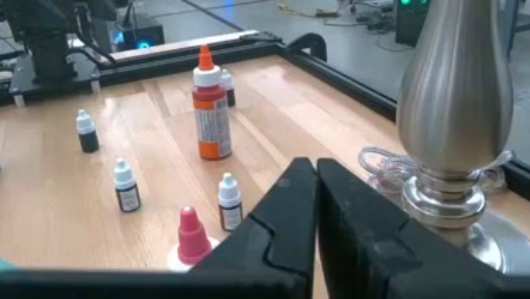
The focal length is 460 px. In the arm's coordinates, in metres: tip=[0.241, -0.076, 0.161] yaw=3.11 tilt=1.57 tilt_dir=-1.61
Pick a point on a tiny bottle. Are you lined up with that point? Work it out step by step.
Tiny bottle: at (124, 184)
Where the gripper would land if lowered straight down: below the image
Gap right in the image ≈ -0.143 m
Gap up in the image ≈ 0.259 m
Image right, in the arm's axes = (cos(yaw), sin(yaw)) = (cos(3.11), sin(3.11)) = (-1.000, 0.032)
Image up, in the arm's axes = (-sin(yaw), cos(yaw)) = (-0.032, -1.000)
Move = gap right × image right + gap up × image up = -0.143 × (-1.000, 0.032) + 0.259 × (-0.032, -1.000) = (0.135, -0.264) m
New position = tip + move = (0.241, -0.076) + (0.135, -0.264) = (0.376, -0.340) m
Distance to move = √(0.135² + (-0.264)²) = 0.297 m
Lined up (within 0.02 m)? 0.297 ≥ 0.02, so no
